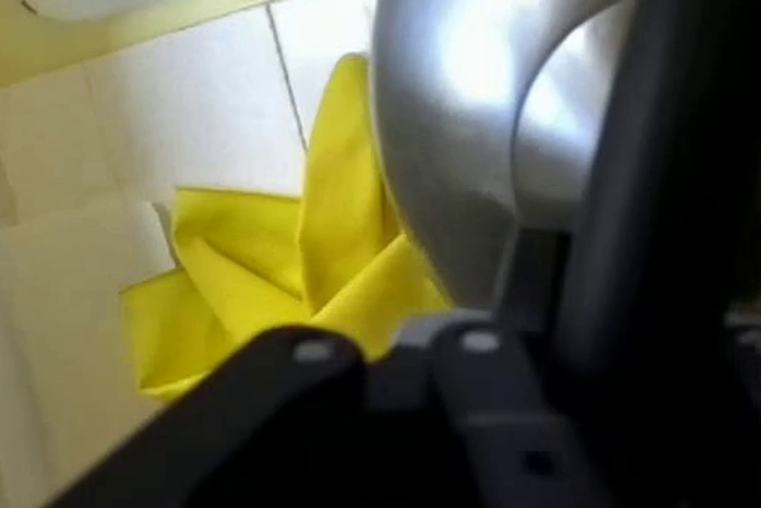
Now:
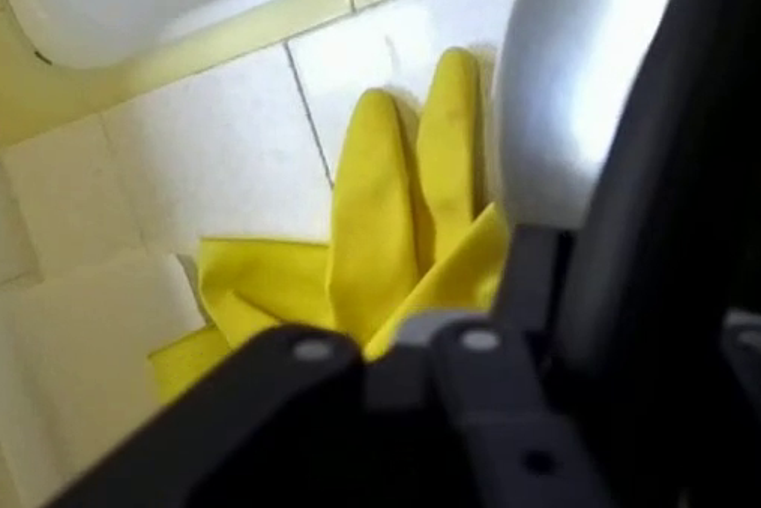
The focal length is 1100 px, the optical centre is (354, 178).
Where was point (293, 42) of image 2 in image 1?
[274, 6]
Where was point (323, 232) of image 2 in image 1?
[294, 187]
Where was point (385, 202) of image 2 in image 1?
[355, 162]
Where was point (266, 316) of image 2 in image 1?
[234, 265]
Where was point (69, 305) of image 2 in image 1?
[44, 246]
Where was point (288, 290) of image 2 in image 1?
[257, 241]
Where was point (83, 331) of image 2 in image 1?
[56, 271]
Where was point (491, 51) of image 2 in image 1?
hidden
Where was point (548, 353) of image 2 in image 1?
on the gripper
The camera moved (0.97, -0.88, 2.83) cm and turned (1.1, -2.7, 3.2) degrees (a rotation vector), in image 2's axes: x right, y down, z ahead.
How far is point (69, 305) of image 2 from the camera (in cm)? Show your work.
In image 1: (44, 246)
Lens distortion: small
Without the rotation = (44, 246) rotated by (-1.1, 2.7, -3.2) degrees = (104, 282)
Disparity in x = 104 - 69 = 35 px
Pixels from centre = 104 - 354 = -250 px
Depth = (focal length * move right - pixels from centre * move ahead) / disparity = (1100 * 0.97 - (-250) * 2.83) / 35 = (1067 - (-707.5)) / 35 = 1774.5 / 35 = 50.7 cm
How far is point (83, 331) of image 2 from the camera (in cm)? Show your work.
In image 1: (56, 271)
Lens distortion: small
Without the rotation = (56, 271) rotated by (-1.1, 2.7, -3.2) degrees = (117, 306)
Disparity in x = 117 - 83 = 34 px
Pixels from centre = 117 - 354 = -237 px
Depth = (focal length * move right - pixels from centre * move ahead) / disparity = (1100 * 0.97 - (-237) * 2.83) / 34 = (1067 - (-670.71)) / 34 = 1737.71 / 34 = 51.1 cm
